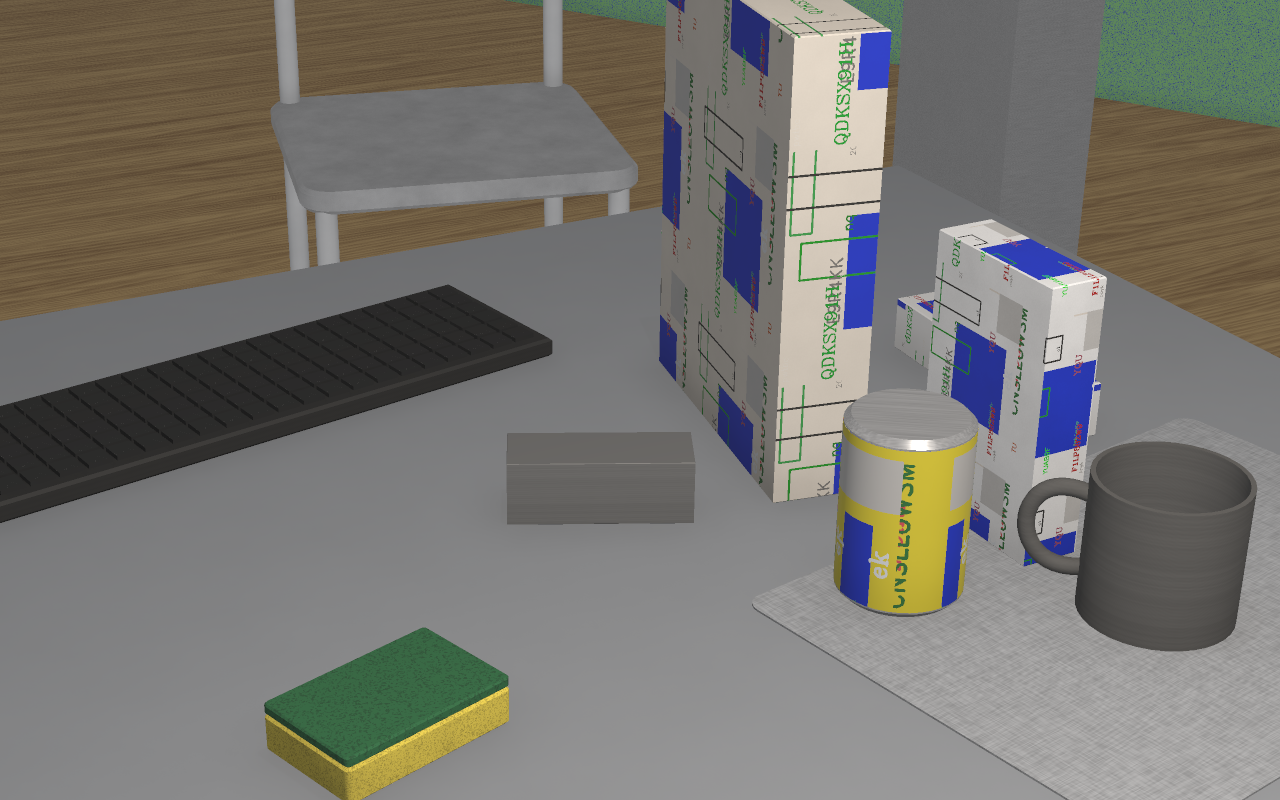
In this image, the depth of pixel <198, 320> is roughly 1529 mm.
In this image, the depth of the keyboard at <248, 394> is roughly 1375 mm.
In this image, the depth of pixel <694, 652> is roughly 1127 mm.
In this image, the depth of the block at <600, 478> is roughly 1243 mm.
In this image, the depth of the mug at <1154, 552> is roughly 1109 mm.
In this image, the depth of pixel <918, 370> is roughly 1467 mm.
